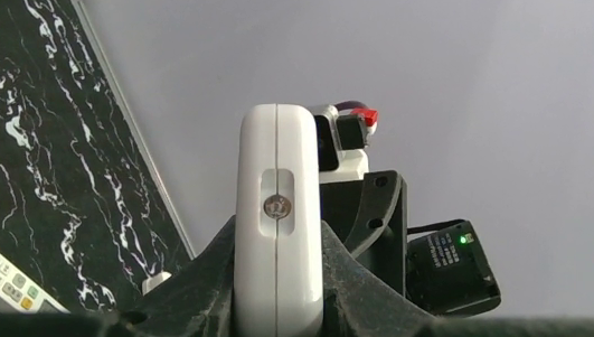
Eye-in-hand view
The point at (394, 217) appears at a camera distance of 277 millimeters.
Measured in 3D, the distance from the point at (2, 142) to the point at (282, 187) is 538 millimeters.
The point at (394, 217) lies at a distance from the point at (481, 196) of about 523 millimeters.
The depth of the point at (456, 128) is 739 millimeters.
Of the point at (142, 309) and the point at (27, 186), the one nearer the lens is the point at (142, 309).
The point at (2, 142) lies at roughly 528 millimeters from the camera.
